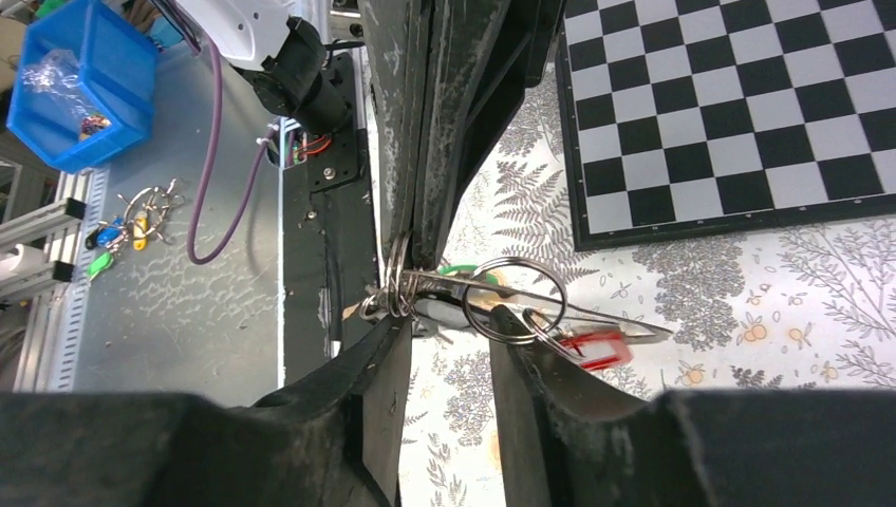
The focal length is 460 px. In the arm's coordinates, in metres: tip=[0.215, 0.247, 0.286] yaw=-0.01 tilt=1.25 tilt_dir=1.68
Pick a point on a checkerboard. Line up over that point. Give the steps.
Checkerboard: pixel (740, 106)
Going straight down, the gripper lands at: (561, 385)
Error right in the picture ≈ 0.177 m
Error up in the picture ≈ 0.229 m
Picture right, in the arm's axes = (cos(yaw), sin(yaw)) = (cos(-0.01), sin(-0.01)) = (1.000, -0.010)
Picture up, in the arm's axes = (-sin(yaw), cos(yaw)) = (0.010, 1.000)
Move = error right × picture right + error up × picture up = 0.177 × (1.000, -0.010) + 0.229 × (0.010, 1.000) = (0.179, 0.227) m
Target = tip + move = (0.215, 0.247) + (0.179, 0.227) = (0.394, 0.474) m
Distance to move = √(0.179² + 0.227²) = 0.289 m
Already lined up (within 0.02 m)? 0.289 ≥ 0.02, so no
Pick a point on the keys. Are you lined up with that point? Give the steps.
Keys: pixel (592, 346)
Going straight down, the gripper lands at: (561, 385)
Error right in the picture ≈ 0.030 m
Error up in the picture ≈ 0.030 m
Picture right, in the arm's axes = (cos(yaw), sin(yaw)) = (cos(-0.01), sin(-0.01)) = (1.000, -0.010)
Picture up, in the arm's axes = (-sin(yaw), cos(yaw)) = (0.010, 1.000)
Move = error right × picture right + error up × picture up = 0.030 × (1.000, -0.010) + 0.030 × (0.010, 1.000) = (0.030, 0.030) m
Target = tip + move = (0.215, 0.247) + (0.030, 0.030) = (0.245, 0.277) m
Distance to move = √(0.030² + 0.030²) = 0.042 m
Lined up (within 0.02 m)? 0.042 ≥ 0.02, so no
